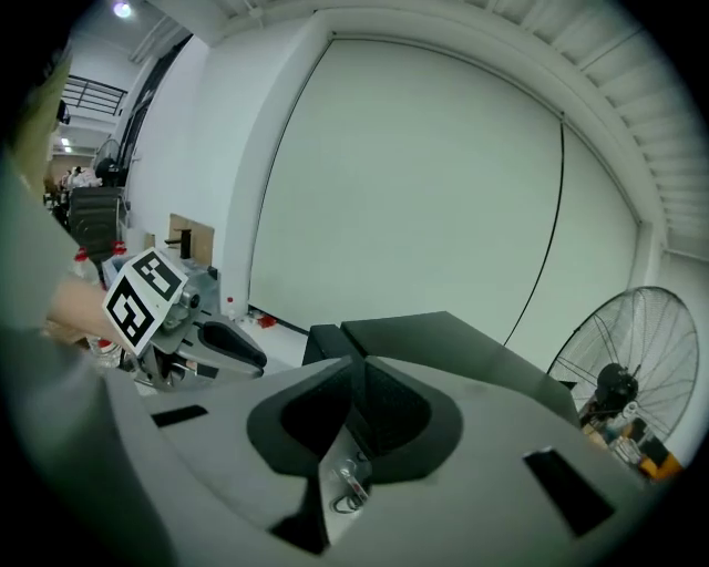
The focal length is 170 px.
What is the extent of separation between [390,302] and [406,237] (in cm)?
35.8

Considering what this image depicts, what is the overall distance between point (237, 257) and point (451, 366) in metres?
1.08

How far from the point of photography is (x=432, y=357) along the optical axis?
0.21m

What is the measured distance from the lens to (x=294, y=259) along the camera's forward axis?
3.048 feet

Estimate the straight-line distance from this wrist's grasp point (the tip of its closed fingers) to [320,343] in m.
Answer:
0.08

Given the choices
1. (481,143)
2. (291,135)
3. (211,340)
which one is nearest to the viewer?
(211,340)

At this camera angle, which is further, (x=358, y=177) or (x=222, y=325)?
(x=358, y=177)

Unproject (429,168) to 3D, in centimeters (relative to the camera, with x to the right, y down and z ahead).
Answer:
(35.7, -54.4, 72.3)

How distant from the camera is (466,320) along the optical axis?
2.830 ft

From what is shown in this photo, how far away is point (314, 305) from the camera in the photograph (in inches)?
38.41

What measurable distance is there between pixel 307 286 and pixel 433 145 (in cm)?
103.5

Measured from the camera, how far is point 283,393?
0.06m

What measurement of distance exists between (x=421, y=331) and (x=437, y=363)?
0.268 feet

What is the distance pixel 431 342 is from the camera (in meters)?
0.24

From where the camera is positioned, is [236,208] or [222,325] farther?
[236,208]

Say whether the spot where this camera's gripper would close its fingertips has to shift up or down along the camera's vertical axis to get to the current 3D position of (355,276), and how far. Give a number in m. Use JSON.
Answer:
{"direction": "up", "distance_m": 0.056}

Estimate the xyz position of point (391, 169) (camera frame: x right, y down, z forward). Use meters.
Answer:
(0.167, -0.537, 0.752)

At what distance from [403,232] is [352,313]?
1.737ft

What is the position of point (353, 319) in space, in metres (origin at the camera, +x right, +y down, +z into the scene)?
(-0.025, 0.249, 0.958)

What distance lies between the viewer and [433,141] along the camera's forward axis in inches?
26.88

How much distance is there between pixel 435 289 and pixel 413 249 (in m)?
0.25

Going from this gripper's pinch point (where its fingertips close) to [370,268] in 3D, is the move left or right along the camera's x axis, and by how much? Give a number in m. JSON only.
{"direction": "right", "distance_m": 0.072}

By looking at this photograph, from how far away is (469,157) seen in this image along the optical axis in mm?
673

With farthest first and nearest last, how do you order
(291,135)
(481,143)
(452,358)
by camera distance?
(291,135) > (481,143) > (452,358)

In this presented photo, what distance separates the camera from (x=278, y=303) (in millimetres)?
1013

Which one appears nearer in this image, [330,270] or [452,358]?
[452,358]

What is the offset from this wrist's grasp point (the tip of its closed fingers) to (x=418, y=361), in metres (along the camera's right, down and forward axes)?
(0.081, 0.052, 0.082)
